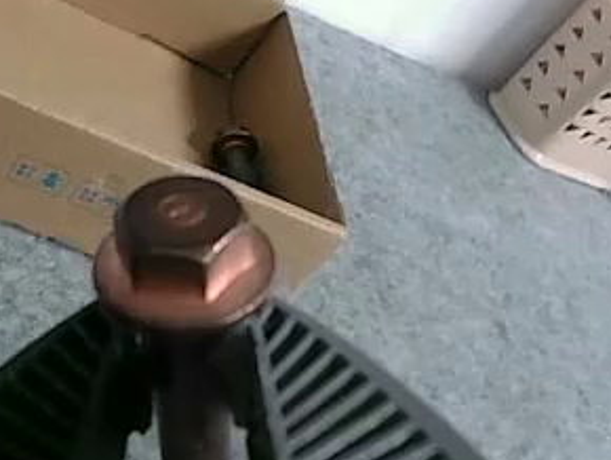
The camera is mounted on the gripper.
To group a napkin with the box at column 85, row 51, which side of the photo, right or left, should it be placed on?
A. left B. right
Answer: A.
Of the two sideways gaps around the copper-coloured hex-head bolt at column 184, row 264, is the gap to the left border the smaller one?
A. yes B. no
Answer: A.
